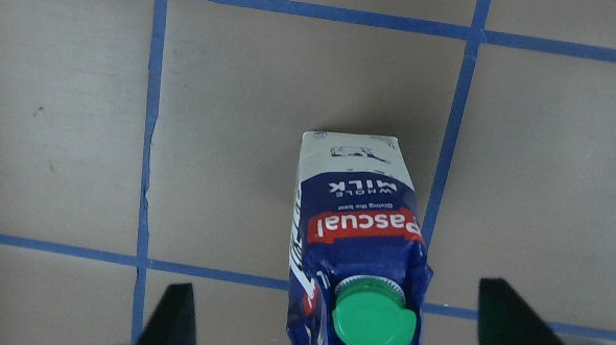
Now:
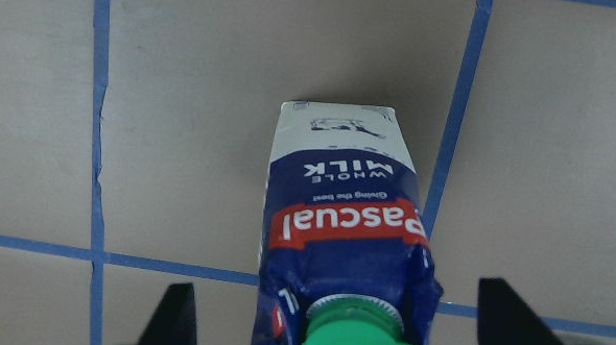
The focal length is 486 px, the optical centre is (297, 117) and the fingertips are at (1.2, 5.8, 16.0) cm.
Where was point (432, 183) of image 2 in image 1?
[430, 200]
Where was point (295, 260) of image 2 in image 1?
[327, 251]
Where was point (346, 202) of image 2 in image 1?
[362, 211]
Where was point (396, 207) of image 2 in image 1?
[399, 214]
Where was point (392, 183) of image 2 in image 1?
[396, 197]
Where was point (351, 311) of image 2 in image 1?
[368, 287]
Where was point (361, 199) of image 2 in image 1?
[374, 208]
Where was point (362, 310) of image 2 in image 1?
[376, 286]
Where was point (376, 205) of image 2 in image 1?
[385, 213]
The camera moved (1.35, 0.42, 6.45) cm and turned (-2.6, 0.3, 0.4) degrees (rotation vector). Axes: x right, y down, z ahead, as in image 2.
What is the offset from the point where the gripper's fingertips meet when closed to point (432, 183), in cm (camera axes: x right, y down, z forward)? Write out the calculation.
In image 1: (430, 200)
Lens distortion: small
Without the rotation = (430, 200) rotated by (2.6, -0.3, -0.4) degrees = (427, 176)
Parallax in y = 176 − 183 = -7 px, too small to triangulate
Estimated depth ≈ 33.7 cm
Right of the camera = (x − centre x) × depth / focal length = (432 − 297) × 33.7 / 486 = 9.4 cm
Down from the camera = (y − centre y) × depth / focal length = (183 − 117) × 33.7 / 486 = 4.6 cm
Offset = (right, down, depth) − fingertips = (9.4, 4.6, 33.7) − (1.2, 5.8, 16.0) = (8.2, -1.2, 17.7) cm
Between the fingers? no
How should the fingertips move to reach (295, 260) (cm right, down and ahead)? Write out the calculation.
In image 1: (327, 251)
Lens distortion: small
Without the rotation = (327, 251) rotated by (2.6, -0.3, -0.4) degrees = (325, 227)
Parallax in y = 227 − 260 = -33 px
Pixels from centre = 227 − 117 = 110 px
Depth = (focal length × move down − pixels from centre × move ahead) / parallax = (486 × 0.42 − 110 × 6.45) / (-33) = (204.12 − 709.5) / (-33) = -505.38 / (-33) = 15.3 cm
Right of the camera = (x − centre x) × depth / focal length = (295 − 297) × 15.3 / 486 = -0.1 cm
Down from the camera = (y − centre y) × depth / focal length = (260 − 117) × 15.3 / 486 = 4.5 cm
Offset = (right, down, depth) − fingertips = (-0.1, 4.5, 15.3) − (1.2, 5.8, 16.0) = (-1.3, -1.3, -0.7) cm
Between the fingers? maybe
